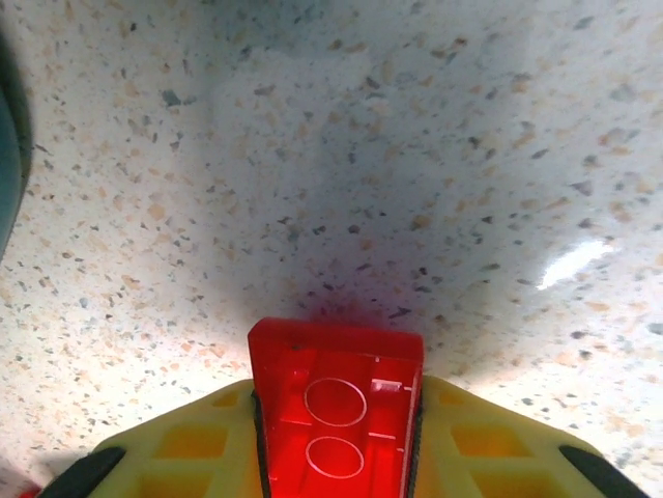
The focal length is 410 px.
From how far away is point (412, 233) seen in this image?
0.085 m

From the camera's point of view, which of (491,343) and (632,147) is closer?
(632,147)

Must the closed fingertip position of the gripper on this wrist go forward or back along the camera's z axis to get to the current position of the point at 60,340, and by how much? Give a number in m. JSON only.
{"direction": "forward", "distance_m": 0.032}

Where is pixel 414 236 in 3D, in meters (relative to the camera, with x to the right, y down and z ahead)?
(0.017, -0.004, 0.085)

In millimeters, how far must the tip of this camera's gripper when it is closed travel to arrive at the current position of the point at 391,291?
29

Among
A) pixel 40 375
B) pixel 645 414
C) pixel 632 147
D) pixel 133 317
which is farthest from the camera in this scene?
pixel 40 375

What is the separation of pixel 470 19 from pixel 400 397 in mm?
68

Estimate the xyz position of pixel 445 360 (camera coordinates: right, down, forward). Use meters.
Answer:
(0.027, 0.025, 0.096)

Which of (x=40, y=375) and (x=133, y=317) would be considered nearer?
(x=133, y=317)

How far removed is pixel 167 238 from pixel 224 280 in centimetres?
1.7

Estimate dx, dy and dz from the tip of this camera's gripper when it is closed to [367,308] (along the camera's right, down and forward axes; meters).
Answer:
(0.007, -0.022, 0.002)

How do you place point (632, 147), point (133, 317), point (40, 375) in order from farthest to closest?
point (40, 375), point (133, 317), point (632, 147)

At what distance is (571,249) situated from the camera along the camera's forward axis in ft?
0.259

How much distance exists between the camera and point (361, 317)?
96mm

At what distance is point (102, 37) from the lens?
0.271 feet

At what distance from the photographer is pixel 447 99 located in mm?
73

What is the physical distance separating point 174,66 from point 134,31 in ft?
0.034

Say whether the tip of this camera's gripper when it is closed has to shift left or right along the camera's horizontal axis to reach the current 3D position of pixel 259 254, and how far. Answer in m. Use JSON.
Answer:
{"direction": "left", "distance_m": 0.019}

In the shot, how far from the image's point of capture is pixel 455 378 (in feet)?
0.319

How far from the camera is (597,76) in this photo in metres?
0.067

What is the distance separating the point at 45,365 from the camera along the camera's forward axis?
0.132 meters

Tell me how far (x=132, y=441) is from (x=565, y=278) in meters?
0.085

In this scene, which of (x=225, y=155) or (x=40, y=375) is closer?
(x=225, y=155)

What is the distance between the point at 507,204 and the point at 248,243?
0.185 feet

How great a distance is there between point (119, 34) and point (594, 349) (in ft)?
0.390

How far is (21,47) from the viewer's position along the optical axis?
0.286ft

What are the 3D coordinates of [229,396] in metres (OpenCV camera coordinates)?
(-0.021, 0.029, 0.081)
